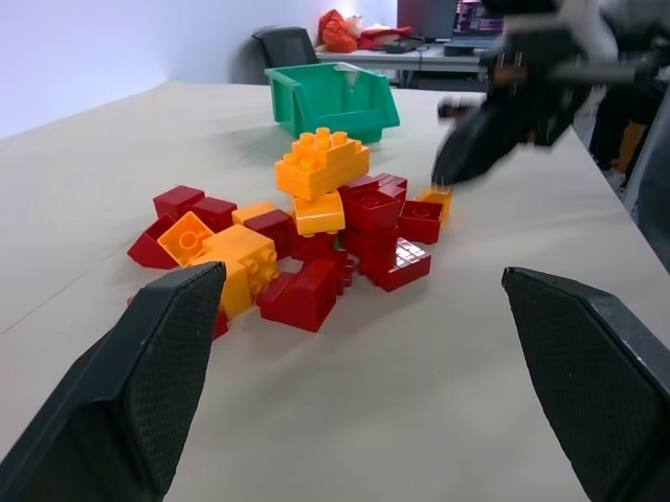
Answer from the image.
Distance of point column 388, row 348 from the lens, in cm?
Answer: It's 21.8 centimetres away.
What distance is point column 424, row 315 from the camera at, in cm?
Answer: It's about 23.9 centimetres away.
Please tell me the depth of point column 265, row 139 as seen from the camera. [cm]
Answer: 54.5 centimetres, roughly.
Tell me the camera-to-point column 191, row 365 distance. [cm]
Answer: It's roughly 8.0 centimetres from the lens.
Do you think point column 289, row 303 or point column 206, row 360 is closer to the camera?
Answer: Point column 206, row 360, I think.
